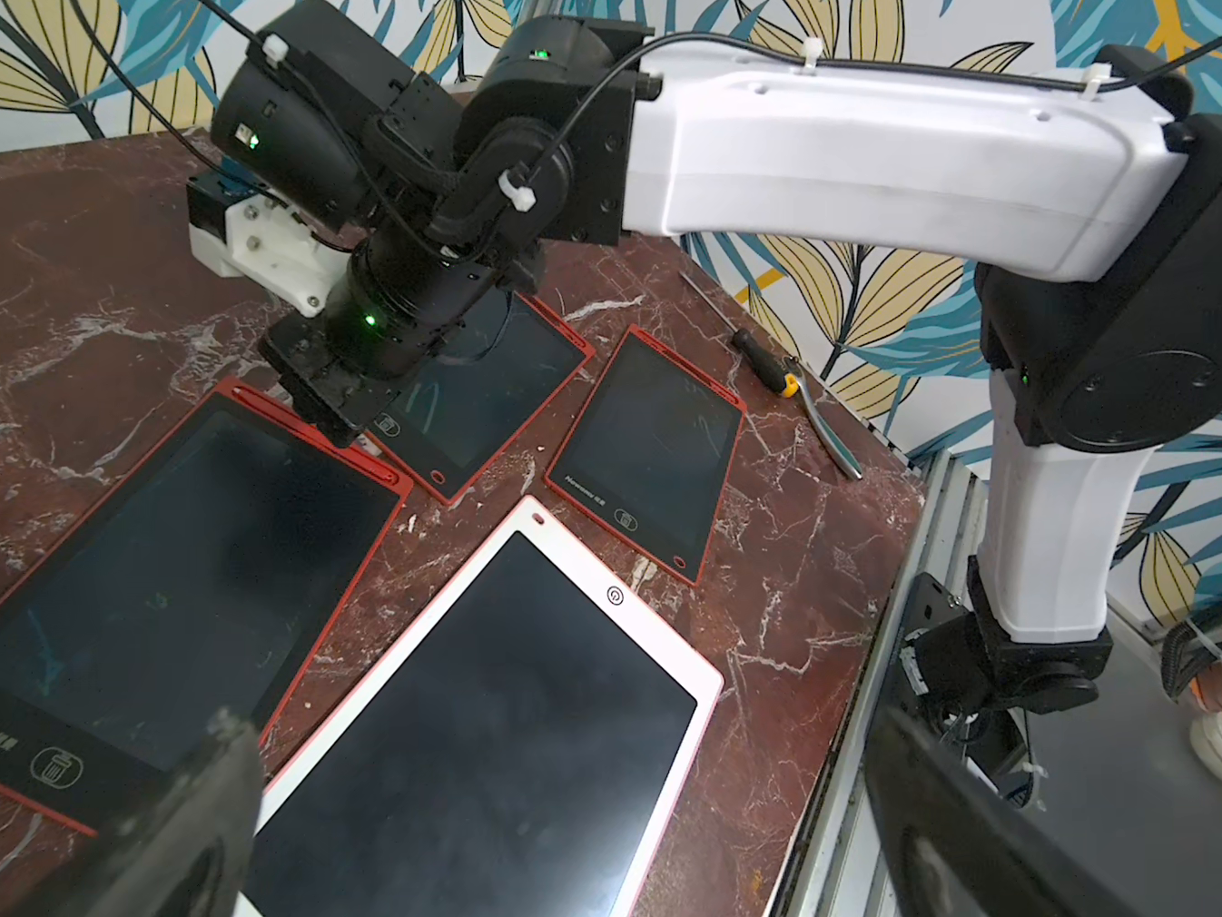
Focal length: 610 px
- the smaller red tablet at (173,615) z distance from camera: 0.325 metres
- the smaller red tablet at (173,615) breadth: 0.143 metres
